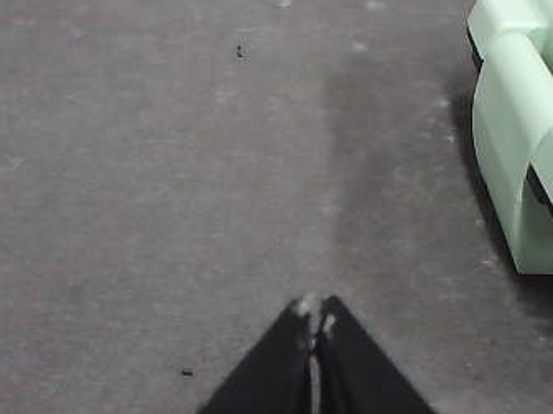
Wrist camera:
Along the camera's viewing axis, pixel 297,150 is 15 inches out.
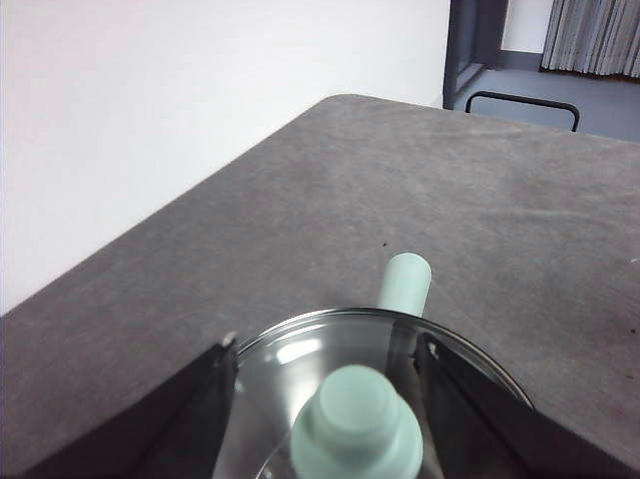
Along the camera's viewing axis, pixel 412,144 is 27 inches out.
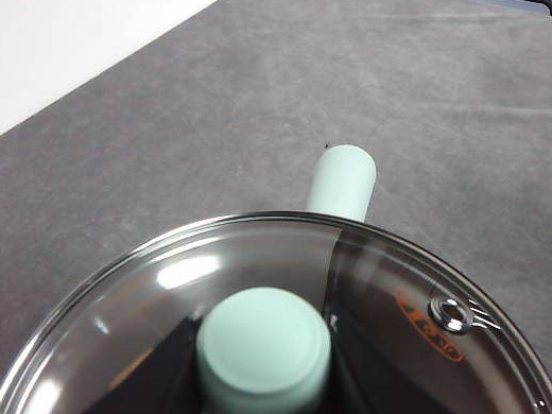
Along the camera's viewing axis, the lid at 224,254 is 7 inches out.
